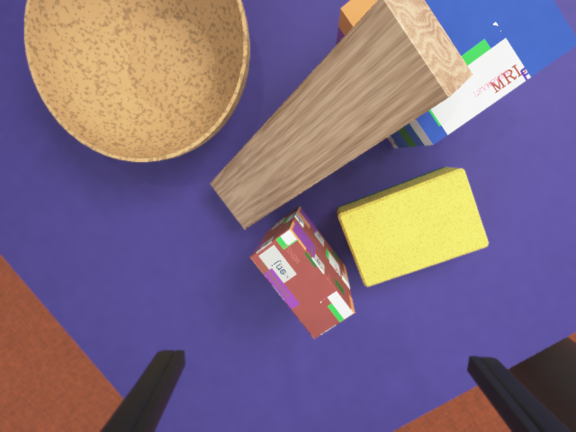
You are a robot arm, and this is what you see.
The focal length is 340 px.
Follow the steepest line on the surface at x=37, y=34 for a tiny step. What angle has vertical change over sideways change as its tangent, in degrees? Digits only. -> 85
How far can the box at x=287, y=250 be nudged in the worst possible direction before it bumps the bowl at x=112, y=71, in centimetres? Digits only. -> 8.6
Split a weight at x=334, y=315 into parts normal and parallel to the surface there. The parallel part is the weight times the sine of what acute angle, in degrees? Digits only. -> 0
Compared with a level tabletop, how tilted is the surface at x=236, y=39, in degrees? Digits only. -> 52
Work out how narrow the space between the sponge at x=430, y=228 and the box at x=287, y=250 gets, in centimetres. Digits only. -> 1.1
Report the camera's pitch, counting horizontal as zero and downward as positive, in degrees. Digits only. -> 78
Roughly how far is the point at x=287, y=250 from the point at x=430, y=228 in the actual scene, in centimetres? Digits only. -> 12.4
